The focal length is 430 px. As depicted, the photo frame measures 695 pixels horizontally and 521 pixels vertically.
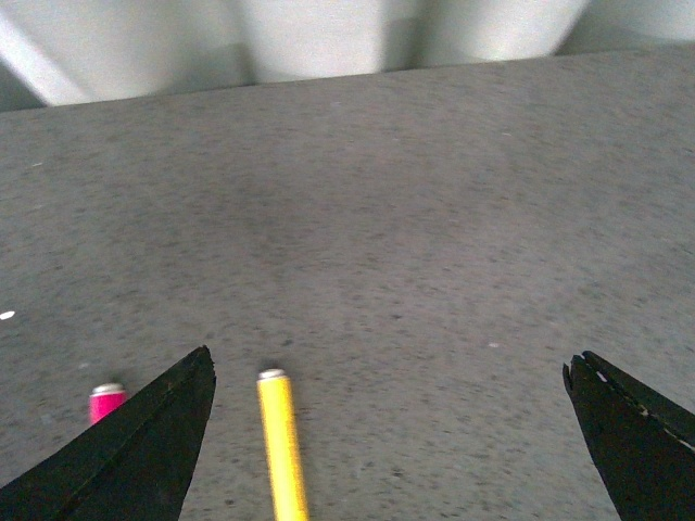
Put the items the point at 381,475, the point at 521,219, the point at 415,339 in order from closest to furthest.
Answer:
the point at 381,475
the point at 415,339
the point at 521,219

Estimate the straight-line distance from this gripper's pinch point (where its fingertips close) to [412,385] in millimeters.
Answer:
164

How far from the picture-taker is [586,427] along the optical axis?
3.63 inches

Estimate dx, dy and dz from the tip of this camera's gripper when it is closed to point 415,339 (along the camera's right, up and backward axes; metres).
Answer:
(0.033, -0.022, -0.162)

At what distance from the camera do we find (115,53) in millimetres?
276

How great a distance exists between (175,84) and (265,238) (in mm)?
146

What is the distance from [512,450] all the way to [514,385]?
0.119ft

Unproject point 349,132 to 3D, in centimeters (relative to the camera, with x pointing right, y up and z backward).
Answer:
(0.1, 9.3, -30.4)

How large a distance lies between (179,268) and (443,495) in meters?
0.206

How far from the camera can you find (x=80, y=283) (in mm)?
269

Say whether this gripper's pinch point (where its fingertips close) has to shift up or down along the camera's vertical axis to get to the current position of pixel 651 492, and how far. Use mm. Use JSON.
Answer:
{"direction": "down", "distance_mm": 17}

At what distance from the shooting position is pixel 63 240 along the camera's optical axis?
0.277 m

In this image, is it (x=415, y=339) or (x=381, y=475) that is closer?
(x=381, y=475)

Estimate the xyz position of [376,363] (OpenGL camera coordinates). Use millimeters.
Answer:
(17, -58, -257)

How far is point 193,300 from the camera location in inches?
10.50

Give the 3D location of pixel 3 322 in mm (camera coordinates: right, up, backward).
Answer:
(-210, -35, -261)

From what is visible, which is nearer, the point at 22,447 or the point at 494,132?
the point at 22,447

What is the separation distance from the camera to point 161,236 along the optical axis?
0.913 feet

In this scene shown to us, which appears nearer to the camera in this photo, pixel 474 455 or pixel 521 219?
pixel 474 455

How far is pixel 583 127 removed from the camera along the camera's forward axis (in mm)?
309

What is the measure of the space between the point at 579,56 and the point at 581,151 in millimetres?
83

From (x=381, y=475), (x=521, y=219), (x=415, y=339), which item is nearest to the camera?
(x=381, y=475)

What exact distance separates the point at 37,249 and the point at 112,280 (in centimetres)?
5.6

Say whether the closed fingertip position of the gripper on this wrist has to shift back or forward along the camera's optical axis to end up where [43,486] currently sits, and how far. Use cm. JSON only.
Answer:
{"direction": "back", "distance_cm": 4.1}

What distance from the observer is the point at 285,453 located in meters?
0.232

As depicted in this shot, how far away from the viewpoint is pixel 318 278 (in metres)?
0.272

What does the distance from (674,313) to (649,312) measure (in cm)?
1.6
